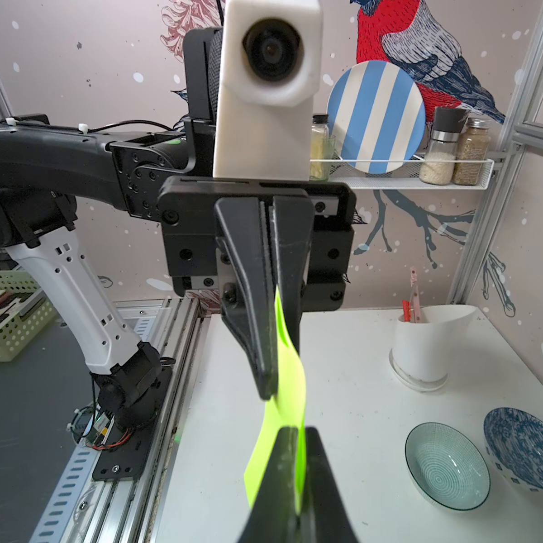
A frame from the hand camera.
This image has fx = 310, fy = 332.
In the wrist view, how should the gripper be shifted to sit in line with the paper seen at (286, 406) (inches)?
Left by 0.1 in, up by 0.6 in
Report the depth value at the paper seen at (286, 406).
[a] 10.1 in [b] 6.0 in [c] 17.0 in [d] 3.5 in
[d]
